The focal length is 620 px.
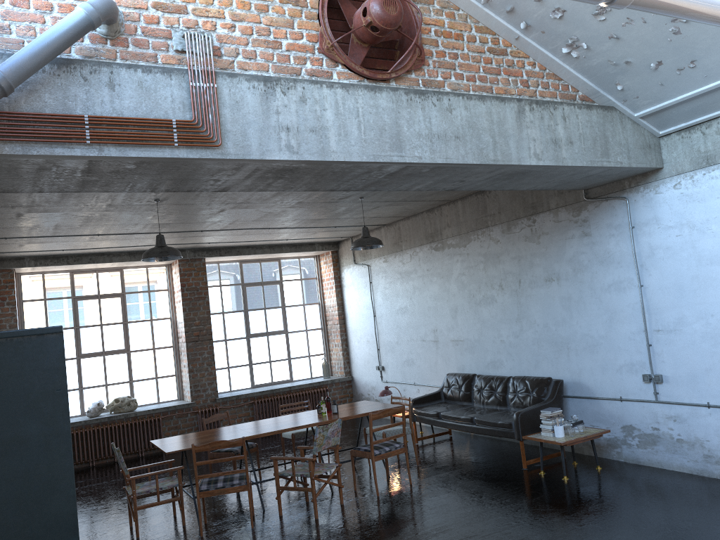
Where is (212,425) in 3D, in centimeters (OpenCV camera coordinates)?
(-291, 307, 1233)

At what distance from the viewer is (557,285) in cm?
850

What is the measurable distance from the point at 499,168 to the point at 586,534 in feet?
11.3

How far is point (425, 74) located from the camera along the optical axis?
225 inches

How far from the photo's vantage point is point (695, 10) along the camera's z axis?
212 centimetres

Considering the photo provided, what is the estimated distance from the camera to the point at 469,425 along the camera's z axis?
8.83 meters

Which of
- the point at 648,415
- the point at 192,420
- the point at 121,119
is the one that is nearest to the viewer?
the point at 121,119

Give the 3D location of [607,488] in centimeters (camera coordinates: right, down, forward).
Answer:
(268, 237, 677)

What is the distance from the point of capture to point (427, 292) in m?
11.2

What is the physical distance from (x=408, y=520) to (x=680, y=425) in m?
3.27

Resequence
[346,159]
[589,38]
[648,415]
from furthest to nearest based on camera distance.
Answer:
[648,415]
[589,38]
[346,159]

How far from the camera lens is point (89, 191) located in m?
5.13

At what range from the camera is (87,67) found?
422 cm

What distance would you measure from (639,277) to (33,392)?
6.46 m

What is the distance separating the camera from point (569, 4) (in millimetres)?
5593

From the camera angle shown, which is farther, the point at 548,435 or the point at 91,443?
the point at 91,443

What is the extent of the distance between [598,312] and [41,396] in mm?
6576

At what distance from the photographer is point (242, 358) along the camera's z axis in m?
13.8

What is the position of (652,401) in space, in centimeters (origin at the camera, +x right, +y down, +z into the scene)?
(343, 154, 729)

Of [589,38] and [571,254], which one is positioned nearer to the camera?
[589,38]

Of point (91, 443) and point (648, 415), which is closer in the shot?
point (648, 415)

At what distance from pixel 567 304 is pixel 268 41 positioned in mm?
5383

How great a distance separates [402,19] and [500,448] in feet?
20.8
